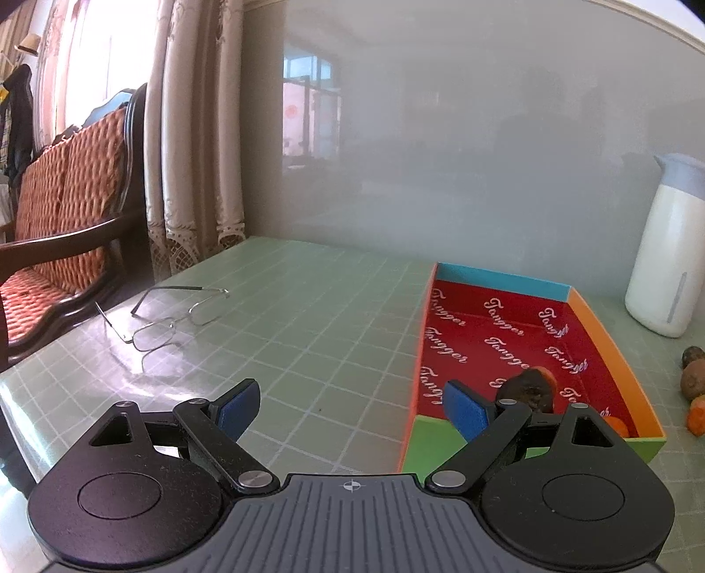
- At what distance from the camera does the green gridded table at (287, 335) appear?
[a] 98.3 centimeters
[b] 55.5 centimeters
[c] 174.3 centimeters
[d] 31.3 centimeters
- d
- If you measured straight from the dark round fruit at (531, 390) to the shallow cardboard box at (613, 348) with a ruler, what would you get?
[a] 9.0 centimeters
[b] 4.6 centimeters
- a
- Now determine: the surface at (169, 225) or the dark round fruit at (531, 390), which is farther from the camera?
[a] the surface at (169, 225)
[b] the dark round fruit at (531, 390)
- a
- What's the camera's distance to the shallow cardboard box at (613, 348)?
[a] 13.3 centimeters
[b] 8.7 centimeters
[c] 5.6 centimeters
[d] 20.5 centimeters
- d
